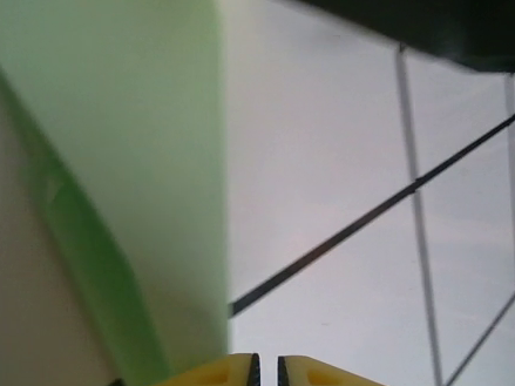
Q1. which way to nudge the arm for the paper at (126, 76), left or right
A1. left

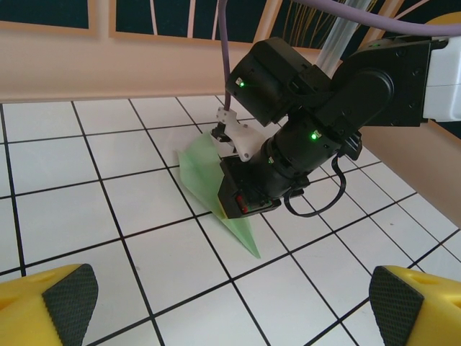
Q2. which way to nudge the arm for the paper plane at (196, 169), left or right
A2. left

